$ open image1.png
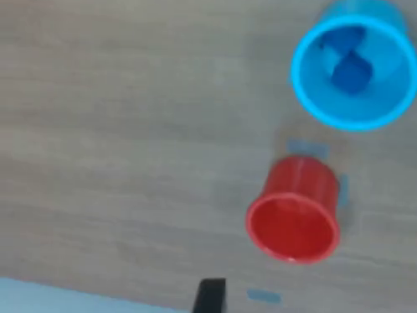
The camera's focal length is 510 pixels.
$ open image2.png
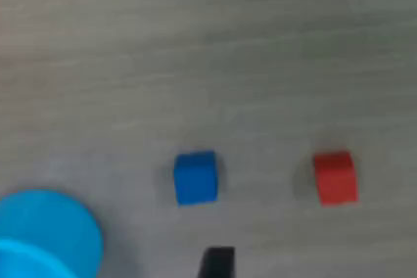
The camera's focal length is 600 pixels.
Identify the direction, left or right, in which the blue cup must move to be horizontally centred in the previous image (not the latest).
Left

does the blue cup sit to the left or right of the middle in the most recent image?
Left

